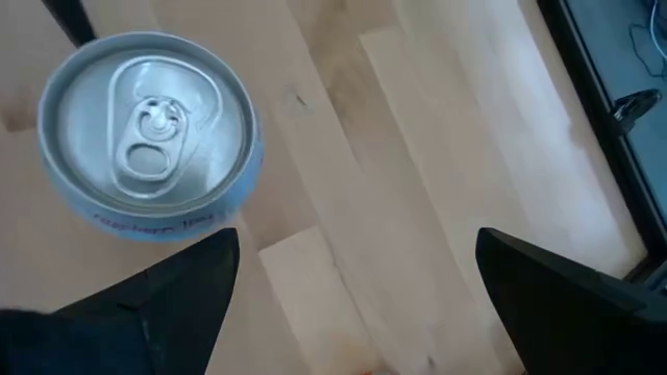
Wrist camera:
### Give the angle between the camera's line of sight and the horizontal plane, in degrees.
67 degrees

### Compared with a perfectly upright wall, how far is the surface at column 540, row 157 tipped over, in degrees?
90 degrees

